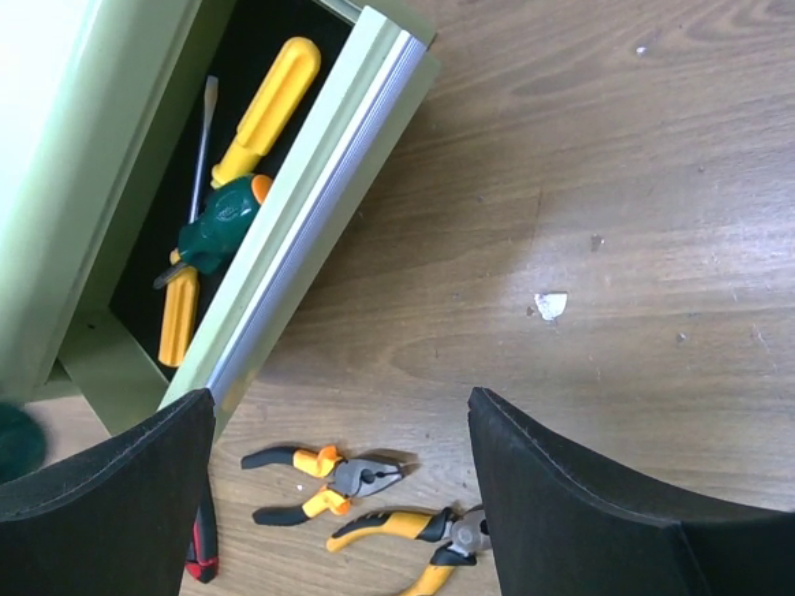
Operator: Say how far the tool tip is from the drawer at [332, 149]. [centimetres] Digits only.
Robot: 9.5
